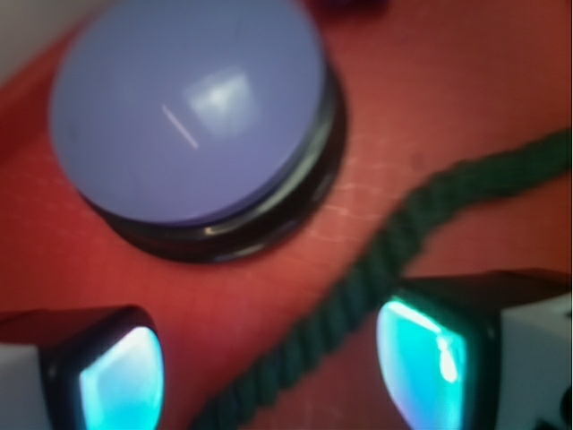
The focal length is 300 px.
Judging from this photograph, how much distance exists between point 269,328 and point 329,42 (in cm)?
10.2

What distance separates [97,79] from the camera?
7.3 cm

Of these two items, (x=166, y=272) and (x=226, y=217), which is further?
(x=166, y=272)

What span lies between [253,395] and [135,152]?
0.256 feet

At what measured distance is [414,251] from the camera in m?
0.091

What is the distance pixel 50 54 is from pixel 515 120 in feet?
0.565

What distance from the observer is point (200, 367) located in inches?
3.67

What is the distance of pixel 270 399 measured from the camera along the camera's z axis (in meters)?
0.089

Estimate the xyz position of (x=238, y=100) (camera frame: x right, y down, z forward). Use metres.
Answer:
(-0.008, -0.027, 0.068)

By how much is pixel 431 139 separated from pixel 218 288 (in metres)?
0.087

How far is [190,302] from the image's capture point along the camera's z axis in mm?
97

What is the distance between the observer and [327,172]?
87 millimetres

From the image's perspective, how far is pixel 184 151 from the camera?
0.068 metres

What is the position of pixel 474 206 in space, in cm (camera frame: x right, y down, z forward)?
(6.5, -0.4, 9.2)

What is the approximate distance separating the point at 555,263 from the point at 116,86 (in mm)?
139

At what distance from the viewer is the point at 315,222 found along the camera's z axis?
0.317 feet

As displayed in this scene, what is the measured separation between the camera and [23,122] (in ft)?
0.356

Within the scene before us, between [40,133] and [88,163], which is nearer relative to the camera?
[88,163]

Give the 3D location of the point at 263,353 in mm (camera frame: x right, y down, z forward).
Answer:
(-3, 42, 92)

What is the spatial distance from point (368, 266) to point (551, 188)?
0.222ft

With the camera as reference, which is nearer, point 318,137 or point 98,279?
point 318,137
